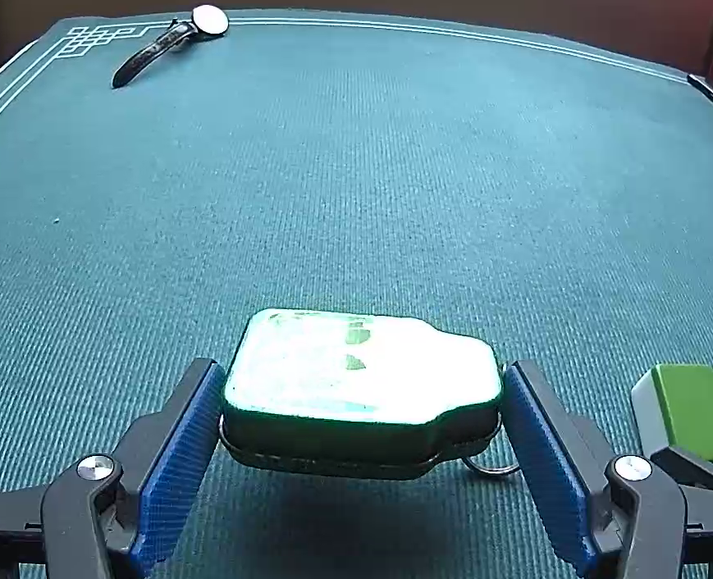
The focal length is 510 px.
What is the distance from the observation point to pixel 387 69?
1.076 ft

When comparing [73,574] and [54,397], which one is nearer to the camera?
[73,574]

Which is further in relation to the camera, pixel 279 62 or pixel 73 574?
pixel 279 62

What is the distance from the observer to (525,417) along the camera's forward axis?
0.104 metres

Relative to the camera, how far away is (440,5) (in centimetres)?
54.6

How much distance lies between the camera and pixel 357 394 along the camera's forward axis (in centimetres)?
10.9

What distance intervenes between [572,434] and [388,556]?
0.066 m

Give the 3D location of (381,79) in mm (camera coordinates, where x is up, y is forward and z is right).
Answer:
(139, 316, 16)

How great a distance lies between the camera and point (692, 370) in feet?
0.489

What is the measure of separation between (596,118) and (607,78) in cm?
10.2

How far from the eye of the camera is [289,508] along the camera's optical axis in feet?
0.436

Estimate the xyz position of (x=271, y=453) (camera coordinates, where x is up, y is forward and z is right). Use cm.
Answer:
(-3.7, 11.0, -1.9)

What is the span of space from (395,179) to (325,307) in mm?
86

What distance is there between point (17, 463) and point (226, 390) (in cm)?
8.6

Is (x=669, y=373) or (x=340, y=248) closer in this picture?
(x=669, y=373)

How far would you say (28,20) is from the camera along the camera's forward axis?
51.4 centimetres

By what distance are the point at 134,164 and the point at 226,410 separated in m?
0.172

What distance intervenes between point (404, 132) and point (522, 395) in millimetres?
197

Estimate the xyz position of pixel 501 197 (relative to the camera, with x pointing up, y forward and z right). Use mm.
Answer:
(44, 237, 71)

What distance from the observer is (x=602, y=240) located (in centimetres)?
22.3

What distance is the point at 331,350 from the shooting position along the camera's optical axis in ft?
0.387

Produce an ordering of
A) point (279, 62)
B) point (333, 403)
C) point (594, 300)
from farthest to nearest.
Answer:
point (279, 62)
point (594, 300)
point (333, 403)

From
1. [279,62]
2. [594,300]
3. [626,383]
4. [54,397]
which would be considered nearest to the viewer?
[54,397]
